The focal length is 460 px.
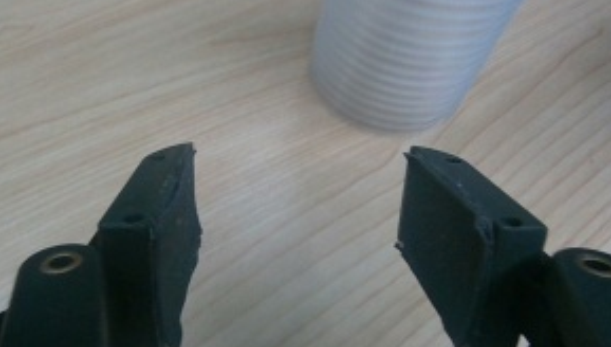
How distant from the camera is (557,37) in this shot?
0.26 metres

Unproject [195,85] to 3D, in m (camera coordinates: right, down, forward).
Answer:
(-0.050, -0.039, 0.202)

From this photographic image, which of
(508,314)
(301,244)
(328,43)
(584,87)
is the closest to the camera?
(508,314)

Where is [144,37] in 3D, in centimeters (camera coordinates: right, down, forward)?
(-7.8, -6.6, 21.6)

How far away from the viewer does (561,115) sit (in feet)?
0.73

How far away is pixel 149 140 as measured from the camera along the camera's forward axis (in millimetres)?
181

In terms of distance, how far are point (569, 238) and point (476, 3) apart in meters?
0.10

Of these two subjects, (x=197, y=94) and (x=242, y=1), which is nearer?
(x=197, y=94)

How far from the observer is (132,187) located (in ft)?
0.27

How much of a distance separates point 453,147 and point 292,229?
0.266 feet

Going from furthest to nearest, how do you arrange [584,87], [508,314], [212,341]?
[584,87], [212,341], [508,314]

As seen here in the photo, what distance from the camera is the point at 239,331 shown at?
0.475ft

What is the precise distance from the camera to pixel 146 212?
74 mm

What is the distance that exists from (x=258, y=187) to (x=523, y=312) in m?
0.11

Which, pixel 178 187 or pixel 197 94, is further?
pixel 197 94

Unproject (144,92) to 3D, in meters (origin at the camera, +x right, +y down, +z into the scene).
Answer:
(-0.071, -0.036, 0.196)

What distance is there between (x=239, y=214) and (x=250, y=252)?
1.6 cm

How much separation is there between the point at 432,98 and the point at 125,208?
0.14 m

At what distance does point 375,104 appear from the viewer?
19.1 cm

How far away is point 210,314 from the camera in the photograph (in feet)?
0.48

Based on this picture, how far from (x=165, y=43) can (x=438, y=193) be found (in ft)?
0.55

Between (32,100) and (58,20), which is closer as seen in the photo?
(32,100)

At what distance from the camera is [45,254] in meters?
0.07
